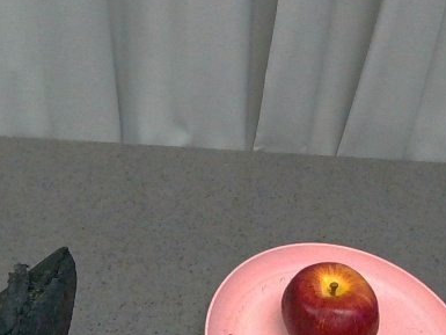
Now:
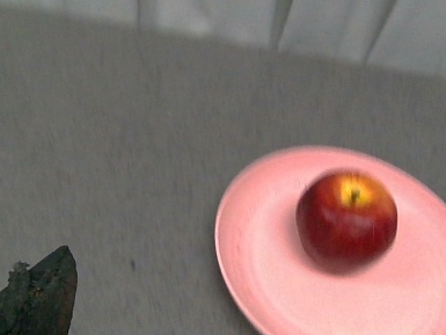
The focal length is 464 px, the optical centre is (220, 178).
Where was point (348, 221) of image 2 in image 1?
[330, 314]
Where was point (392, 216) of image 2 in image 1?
[372, 304]
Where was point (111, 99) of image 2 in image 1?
[100, 216]
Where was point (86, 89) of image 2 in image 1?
[75, 209]
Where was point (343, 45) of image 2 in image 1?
[313, 142]
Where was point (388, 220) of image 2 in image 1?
[369, 309]
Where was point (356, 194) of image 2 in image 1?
[335, 286]
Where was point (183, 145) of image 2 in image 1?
[170, 254]
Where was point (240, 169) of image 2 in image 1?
[226, 272]
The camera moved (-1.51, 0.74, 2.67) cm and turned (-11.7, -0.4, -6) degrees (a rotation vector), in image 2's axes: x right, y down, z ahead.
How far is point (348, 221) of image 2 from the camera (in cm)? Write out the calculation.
Same point in image 1: (330, 314)
Lens distortion: small
Corrected for the turn = (330, 314) rotated by (11.7, 0.4, 6) degrees = (320, 226)
Parallax in x = 320 - 348 = -28 px
Pixels from centre = 320 - 220 = 100 px
Depth = (focal length × move right - pixels from centre × move ahead) / parallax = (464 × (-1.51) - 100 × 2.67) / (-28) = (-700.64 - 267) / (-28) = -967.64 / (-28) = 34.6 cm
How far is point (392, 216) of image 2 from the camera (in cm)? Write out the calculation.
Same point in image 1: (372, 304)
Lens distortion: small
Corrected for the turn = (372, 304) rotated by (11.7, 0.4, 6) degrees = (361, 221)
Parallax in x = 361 - 392 = -31 px
Pixels from centre = 361 - 220 = 141 px
Depth = (focal length × move right - pixels from centre × move ahead) / parallax = (464 × (-1.51) - 141 × 2.67) / (-31) = (-700.64 - 376.47) / (-31) = -1077.11 / (-31) = 34.7 cm
